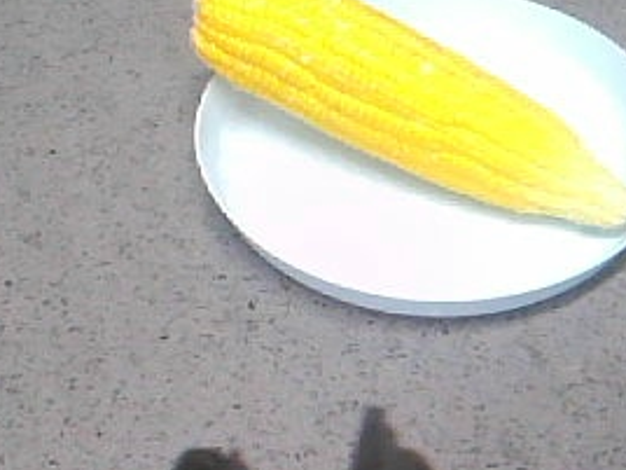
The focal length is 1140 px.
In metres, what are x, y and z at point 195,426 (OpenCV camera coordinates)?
(-0.038, 0.061, 0.365)

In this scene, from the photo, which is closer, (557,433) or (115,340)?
(557,433)

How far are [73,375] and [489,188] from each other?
160 mm

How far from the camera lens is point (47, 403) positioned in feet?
1.229

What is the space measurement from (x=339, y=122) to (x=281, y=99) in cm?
2.6

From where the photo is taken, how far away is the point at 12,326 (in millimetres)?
398

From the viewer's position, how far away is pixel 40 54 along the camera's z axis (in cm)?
50.9

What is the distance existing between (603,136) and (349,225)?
11.0 centimetres

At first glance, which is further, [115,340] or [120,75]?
[120,75]

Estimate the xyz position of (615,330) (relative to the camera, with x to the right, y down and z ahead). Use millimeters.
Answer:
(102, 32, 386)

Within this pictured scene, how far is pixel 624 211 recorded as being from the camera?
407 mm

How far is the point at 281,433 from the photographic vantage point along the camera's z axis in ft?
1.187

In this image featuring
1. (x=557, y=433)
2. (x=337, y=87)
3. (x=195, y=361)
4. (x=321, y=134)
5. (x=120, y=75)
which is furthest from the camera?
(x=120, y=75)

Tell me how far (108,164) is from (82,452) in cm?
13.6

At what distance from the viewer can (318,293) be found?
402 mm

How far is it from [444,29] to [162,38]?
125 millimetres

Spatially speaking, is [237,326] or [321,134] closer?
[237,326]

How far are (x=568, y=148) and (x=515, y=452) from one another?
114 mm

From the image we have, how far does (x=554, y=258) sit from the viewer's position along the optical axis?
1.327 feet

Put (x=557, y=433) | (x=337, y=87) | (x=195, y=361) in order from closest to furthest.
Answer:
(x=557, y=433), (x=195, y=361), (x=337, y=87)

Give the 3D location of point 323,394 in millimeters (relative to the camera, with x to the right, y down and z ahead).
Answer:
(3, 52, 372)

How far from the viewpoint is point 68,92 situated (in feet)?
1.606

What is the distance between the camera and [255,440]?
1.184 ft
